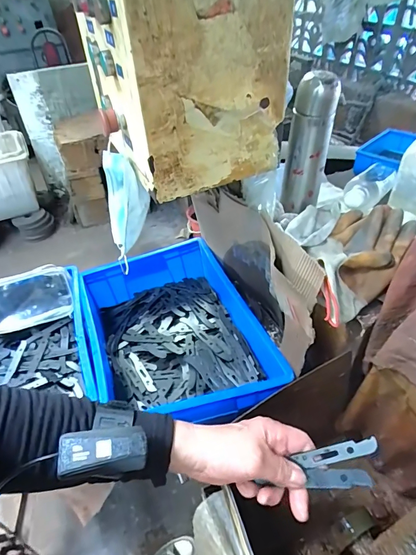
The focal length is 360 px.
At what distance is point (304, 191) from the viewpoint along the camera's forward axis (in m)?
0.63

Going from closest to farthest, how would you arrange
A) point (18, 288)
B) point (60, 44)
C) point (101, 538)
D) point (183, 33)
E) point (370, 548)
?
point (183, 33) → point (370, 548) → point (18, 288) → point (101, 538) → point (60, 44)

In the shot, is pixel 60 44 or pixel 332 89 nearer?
pixel 332 89

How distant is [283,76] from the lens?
1.509 feet

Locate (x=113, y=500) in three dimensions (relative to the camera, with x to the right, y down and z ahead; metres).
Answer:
(-0.293, 0.687, 1.141)

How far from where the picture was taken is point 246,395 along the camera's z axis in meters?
0.57

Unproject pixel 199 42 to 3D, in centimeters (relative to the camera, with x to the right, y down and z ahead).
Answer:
(-1.0, -26.1, 39.4)

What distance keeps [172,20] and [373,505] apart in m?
0.66

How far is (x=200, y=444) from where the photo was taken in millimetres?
351

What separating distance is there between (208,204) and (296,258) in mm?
248

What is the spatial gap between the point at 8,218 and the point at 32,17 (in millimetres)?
1336

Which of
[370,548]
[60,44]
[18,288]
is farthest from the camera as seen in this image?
[60,44]

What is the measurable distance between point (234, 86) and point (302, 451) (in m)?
0.42

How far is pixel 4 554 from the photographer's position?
0.672 ft

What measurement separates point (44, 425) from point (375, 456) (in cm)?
48.1

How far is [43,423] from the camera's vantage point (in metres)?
0.32

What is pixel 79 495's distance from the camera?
1023 millimetres

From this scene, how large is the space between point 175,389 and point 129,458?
36.8 cm

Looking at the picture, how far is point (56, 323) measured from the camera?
31.12 inches

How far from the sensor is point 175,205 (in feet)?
7.44

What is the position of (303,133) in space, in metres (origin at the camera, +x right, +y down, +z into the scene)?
(0.152, -0.231, 0.575)

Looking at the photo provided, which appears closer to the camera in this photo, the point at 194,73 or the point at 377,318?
the point at 194,73

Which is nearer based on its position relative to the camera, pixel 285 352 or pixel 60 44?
pixel 285 352
